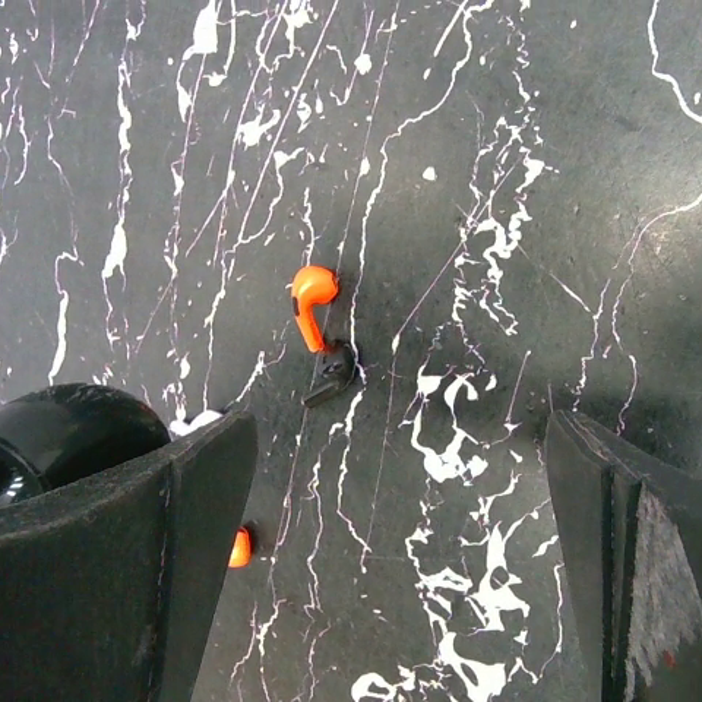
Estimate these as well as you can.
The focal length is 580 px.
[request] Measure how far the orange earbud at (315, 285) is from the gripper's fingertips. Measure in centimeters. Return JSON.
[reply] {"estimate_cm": 8.3}
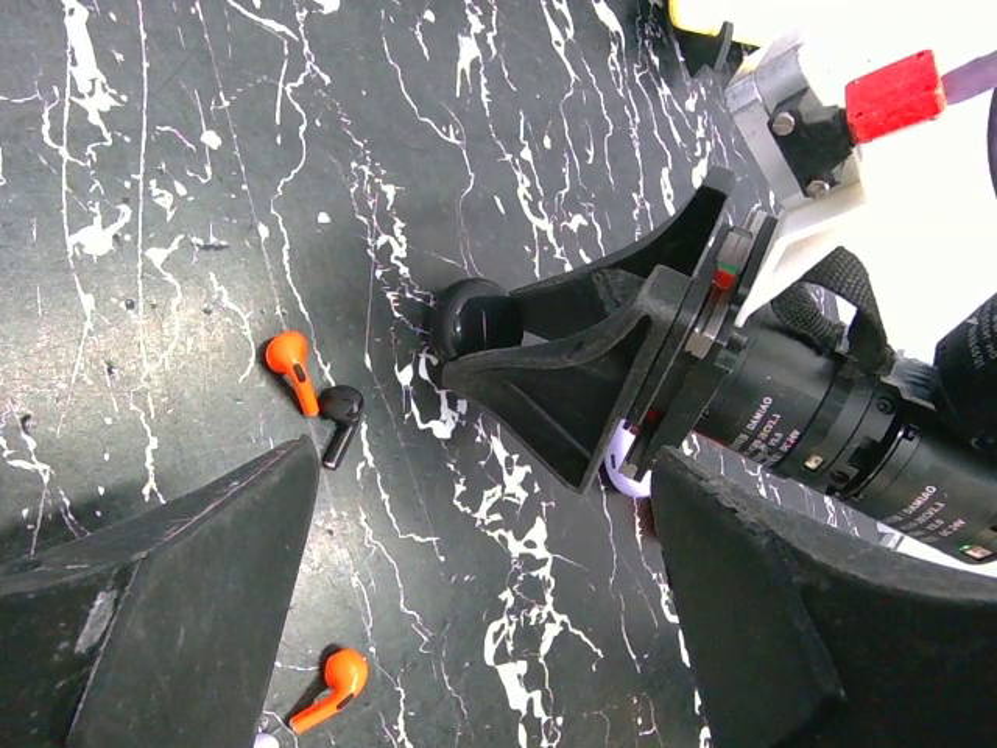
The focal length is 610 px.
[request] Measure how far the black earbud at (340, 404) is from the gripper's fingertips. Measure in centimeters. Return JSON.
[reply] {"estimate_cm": 10.4}
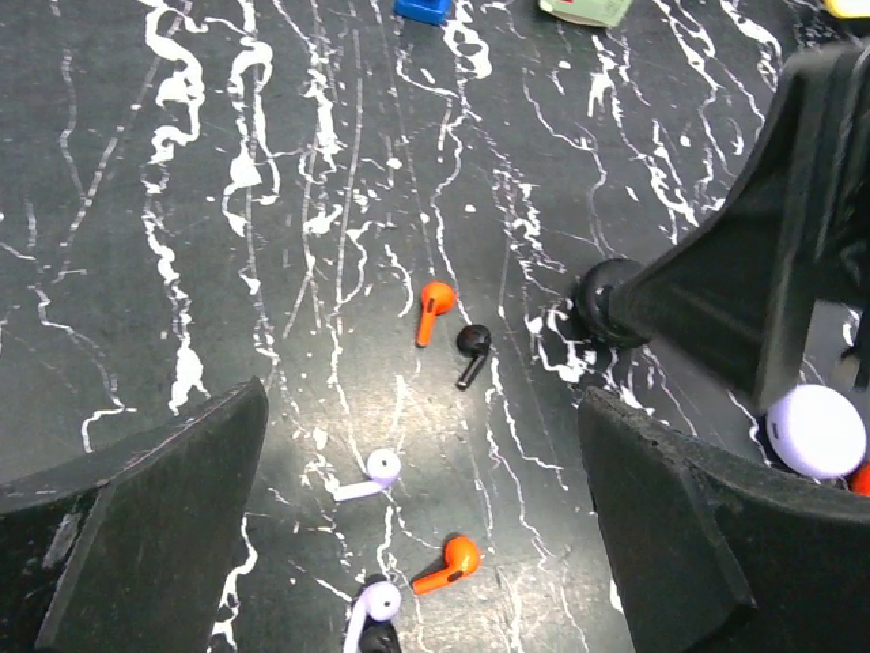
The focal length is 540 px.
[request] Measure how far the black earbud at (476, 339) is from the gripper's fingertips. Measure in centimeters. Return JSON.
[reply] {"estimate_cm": 12.0}
